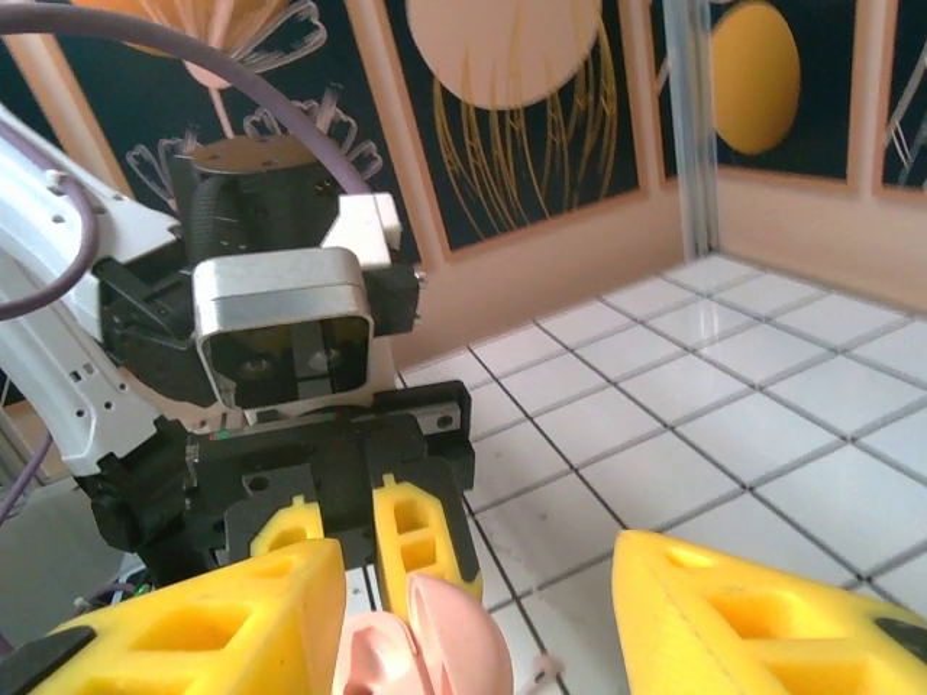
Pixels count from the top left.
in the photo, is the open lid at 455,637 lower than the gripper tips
yes
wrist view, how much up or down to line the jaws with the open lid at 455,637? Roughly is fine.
39 millimeters down
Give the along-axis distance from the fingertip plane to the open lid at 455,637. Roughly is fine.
16 millimeters
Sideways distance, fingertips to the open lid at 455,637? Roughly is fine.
4 millimeters left
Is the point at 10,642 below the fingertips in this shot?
yes
